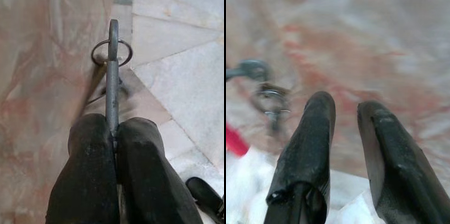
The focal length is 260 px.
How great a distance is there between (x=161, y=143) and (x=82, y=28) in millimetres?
439

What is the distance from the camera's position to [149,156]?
0.069m

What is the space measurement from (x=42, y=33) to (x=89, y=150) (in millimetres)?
287

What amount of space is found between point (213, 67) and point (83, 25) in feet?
1.925

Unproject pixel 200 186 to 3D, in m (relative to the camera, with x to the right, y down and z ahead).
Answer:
(0.246, 0.208, 0.725)

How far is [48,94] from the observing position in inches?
14.62

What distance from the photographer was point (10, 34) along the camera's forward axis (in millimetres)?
249

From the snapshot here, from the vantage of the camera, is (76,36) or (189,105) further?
(189,105)

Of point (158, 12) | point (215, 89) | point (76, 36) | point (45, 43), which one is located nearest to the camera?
point (45, 43)

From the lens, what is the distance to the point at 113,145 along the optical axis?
0.280 ft

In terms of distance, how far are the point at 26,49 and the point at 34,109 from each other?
0.083m

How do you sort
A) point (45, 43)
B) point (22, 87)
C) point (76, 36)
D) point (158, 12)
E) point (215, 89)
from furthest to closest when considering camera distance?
1. point (158, 12)
2. point (215, 89)
3. point (76, 36)
4. point (45, 43)
5. point (22, 87)

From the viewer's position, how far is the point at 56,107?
0.408m

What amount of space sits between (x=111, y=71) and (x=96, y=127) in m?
0.032

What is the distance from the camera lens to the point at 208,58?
3.036ft

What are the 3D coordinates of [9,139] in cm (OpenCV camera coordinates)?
(-11.7, 3.2, 27.9)

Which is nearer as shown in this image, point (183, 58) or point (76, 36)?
point (76, 36)

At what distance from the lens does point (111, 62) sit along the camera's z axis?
11.0 cm

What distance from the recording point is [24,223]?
359 mm

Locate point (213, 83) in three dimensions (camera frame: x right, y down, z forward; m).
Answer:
(0.343, -0.095, 0.890)

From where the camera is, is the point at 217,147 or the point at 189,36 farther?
the point at 189,36

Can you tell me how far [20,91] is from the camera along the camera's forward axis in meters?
0.289
